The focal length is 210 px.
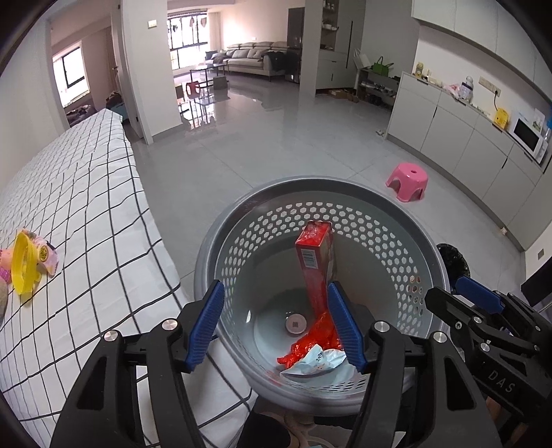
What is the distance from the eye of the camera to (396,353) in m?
0.057

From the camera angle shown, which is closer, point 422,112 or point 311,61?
point 422,112

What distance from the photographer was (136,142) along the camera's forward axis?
1.894 metres

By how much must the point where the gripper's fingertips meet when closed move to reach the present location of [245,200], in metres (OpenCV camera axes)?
(-0.034, -0.068, 0.101)

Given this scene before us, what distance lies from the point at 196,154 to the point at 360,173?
135.5cm

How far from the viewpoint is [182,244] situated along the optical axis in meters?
1.062

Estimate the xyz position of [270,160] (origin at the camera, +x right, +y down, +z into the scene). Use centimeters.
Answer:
(-4.7, -53.9, 156.8)

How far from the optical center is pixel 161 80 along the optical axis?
144.5 cm

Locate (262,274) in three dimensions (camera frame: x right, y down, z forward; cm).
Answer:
(-2.3, 7.2, 34.1)

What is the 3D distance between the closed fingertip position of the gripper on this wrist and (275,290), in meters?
0.273

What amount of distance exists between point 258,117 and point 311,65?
1507mm

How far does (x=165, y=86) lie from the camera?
1.530m

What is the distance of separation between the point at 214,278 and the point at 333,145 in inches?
74.50

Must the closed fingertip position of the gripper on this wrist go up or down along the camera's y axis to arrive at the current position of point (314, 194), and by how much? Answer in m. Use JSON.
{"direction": "up", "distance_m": 0.083}

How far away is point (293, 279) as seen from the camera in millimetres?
383

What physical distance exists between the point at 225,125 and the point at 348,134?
1300 millimetres

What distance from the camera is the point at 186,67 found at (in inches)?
161.90

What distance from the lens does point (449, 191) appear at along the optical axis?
1484 mm

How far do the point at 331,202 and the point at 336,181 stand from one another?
3.2cm

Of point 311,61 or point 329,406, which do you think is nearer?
point 329,406

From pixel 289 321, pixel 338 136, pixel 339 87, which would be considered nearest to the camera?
pixel 289 321

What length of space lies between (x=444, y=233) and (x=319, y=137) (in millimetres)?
1404

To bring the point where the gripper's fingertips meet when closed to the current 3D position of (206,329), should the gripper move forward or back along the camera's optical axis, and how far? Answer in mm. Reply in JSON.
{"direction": "back", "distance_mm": 46}

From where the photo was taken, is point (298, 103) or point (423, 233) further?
point (298, 103)

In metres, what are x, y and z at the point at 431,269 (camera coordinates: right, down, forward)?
(0.180, 0.045, 0.194)

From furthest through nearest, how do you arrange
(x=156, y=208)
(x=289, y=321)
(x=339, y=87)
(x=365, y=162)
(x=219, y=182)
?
1. (x=339, y=87)
2. (x=365, y=162)
3. (x=219, y=182)
4. (x=156, y=208)
5. (x=289, y=321)

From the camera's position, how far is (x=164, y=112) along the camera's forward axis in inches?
68.37
